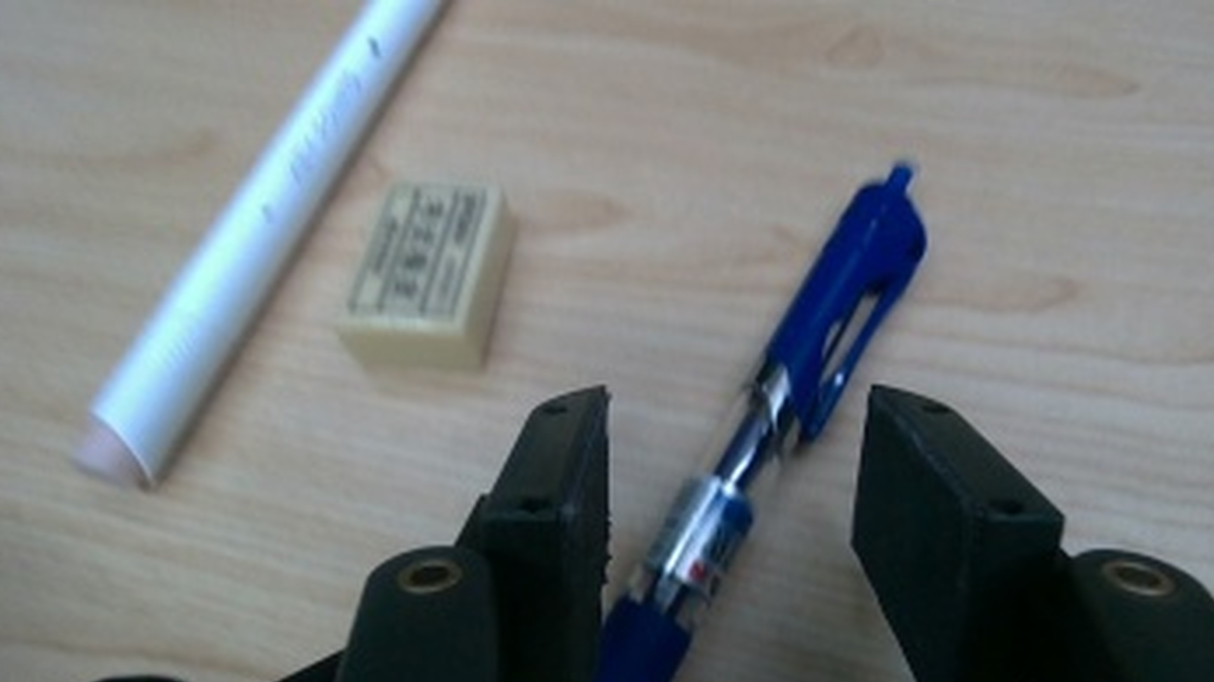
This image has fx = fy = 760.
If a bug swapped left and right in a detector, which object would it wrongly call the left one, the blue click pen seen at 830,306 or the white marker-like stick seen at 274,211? the blue click pen
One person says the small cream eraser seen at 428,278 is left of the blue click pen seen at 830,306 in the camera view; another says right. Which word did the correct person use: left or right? left
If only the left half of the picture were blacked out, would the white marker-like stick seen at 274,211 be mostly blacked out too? yes
